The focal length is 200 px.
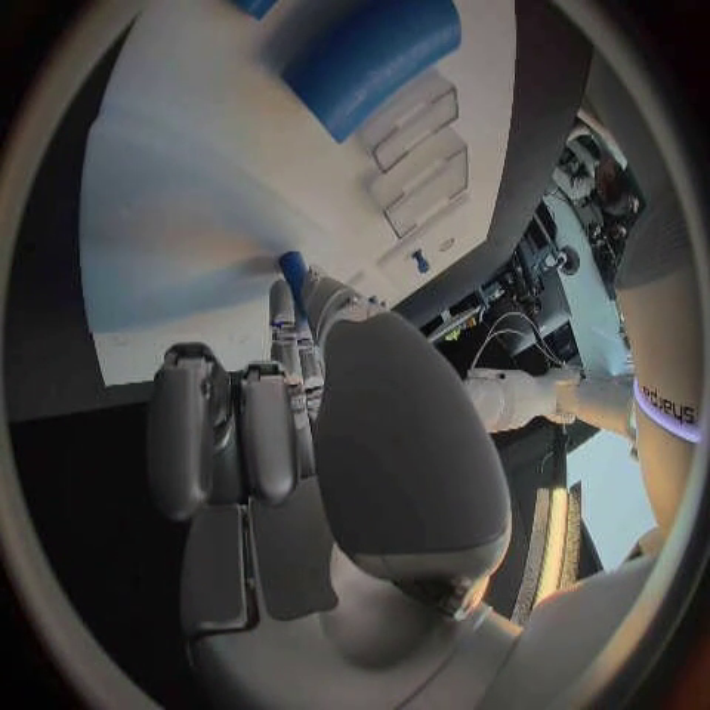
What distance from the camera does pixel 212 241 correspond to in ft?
0.312

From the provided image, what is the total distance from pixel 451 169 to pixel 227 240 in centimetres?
14.9

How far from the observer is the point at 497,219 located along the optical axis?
0.229m

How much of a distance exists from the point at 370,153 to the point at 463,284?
1.600 ft

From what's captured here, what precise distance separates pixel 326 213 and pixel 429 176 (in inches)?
2.86

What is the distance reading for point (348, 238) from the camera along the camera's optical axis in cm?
15.4

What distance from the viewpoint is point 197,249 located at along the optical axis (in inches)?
3.63

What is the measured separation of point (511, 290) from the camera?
1.849 ft

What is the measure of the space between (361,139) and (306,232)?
0.063 metres

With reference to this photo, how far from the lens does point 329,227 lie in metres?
0.134

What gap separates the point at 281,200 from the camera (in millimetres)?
99

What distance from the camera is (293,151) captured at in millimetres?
78

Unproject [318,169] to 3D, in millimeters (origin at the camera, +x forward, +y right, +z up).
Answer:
(92, -17, 83)

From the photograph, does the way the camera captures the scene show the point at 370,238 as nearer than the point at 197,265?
No

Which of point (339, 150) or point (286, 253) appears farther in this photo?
point (286, 253)

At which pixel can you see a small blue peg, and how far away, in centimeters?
(295, 268), 13.0 centimeters

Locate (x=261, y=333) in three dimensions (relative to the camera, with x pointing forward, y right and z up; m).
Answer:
(0.217, -0.102, 0.020)

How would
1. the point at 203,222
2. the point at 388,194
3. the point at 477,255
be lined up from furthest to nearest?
1. the point at 477,255
2. the point at 388,194
3. the point at 203,222
